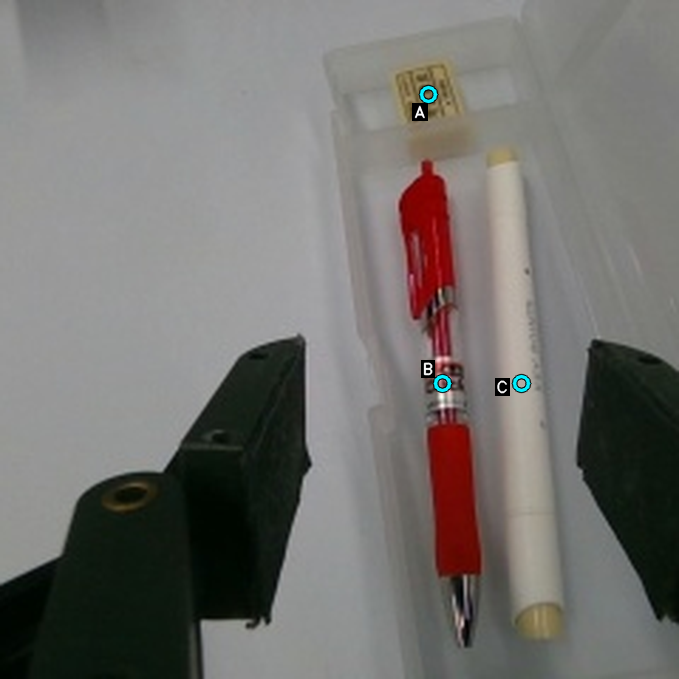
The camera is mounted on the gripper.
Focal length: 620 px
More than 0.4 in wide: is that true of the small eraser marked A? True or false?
true

